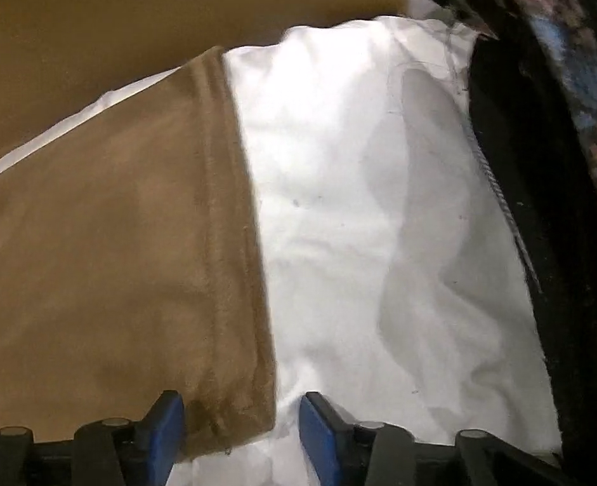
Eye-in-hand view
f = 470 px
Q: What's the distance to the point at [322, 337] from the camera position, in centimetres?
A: Around 15.2 centimetres
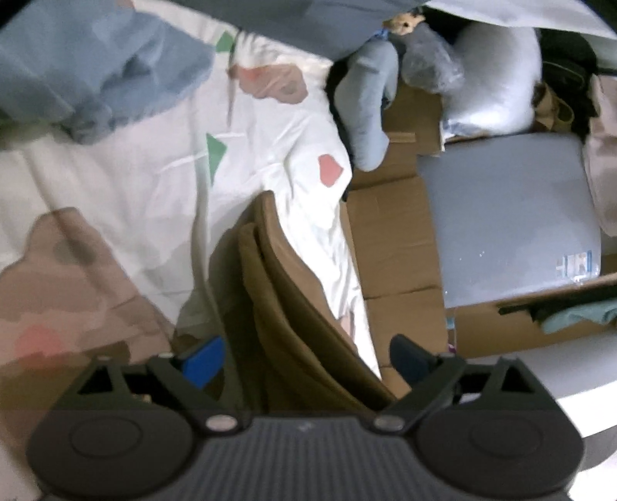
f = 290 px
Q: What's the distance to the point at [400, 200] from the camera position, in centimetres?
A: Around 67.3 centimetres
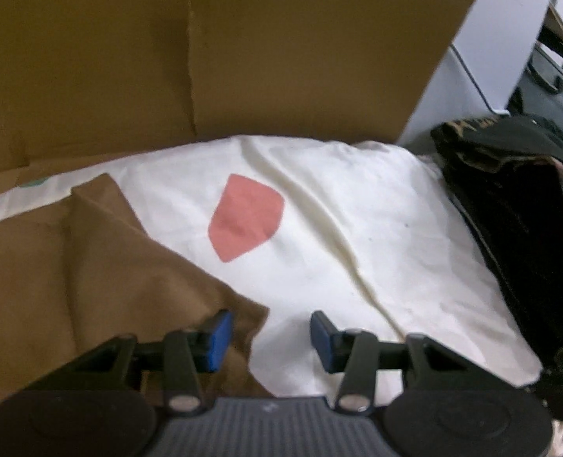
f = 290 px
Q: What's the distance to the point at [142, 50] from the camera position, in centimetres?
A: Around 19.7 centimetres
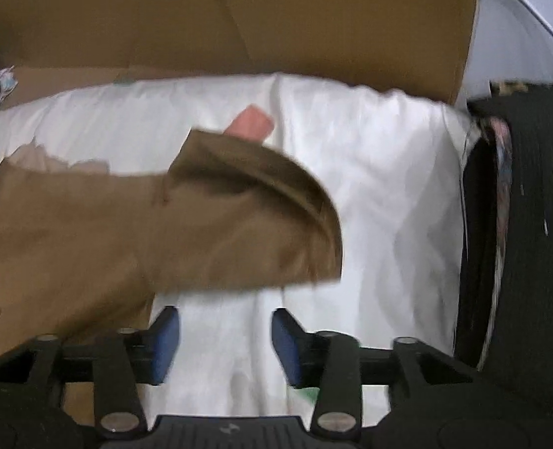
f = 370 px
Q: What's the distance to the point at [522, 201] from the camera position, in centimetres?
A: Around 15.4 centimetres
